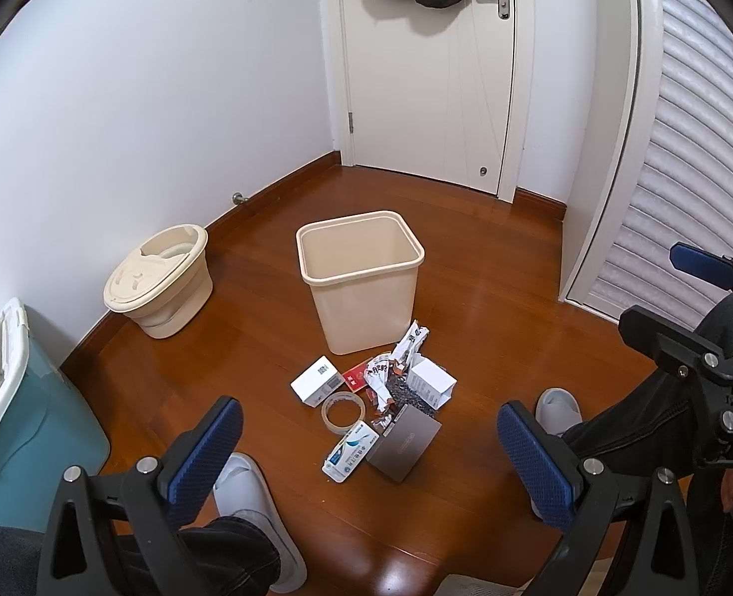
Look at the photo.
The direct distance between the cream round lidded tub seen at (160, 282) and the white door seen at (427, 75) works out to 131 centimeters.
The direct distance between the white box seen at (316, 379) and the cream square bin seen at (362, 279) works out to 23 centimeters.
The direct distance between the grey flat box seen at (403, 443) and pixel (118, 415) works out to 76 centimeters.
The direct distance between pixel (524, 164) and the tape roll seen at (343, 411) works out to 124 centimeters.
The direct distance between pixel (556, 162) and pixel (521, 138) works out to 18 centimeters.
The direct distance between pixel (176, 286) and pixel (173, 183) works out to 44 centimeters.
